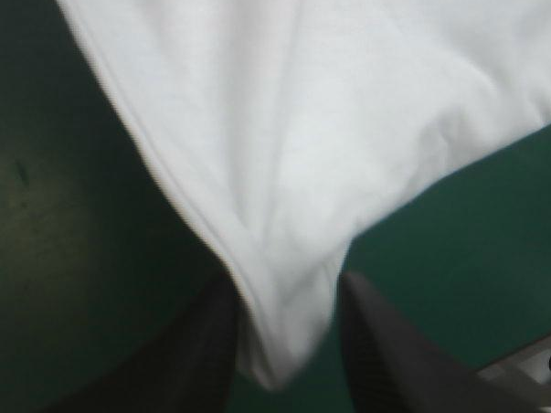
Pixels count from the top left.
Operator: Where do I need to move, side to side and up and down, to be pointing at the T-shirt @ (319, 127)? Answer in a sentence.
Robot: To line the gripper up with the T-shirt @ (319, 127), it should move 1.1 centimetres to the right and 3.1 centimetres up.
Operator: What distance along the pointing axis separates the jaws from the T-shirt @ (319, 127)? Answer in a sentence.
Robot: To be level with the T-shirt @ (319, 127), the gripper must still advance 7.0 centimetres.
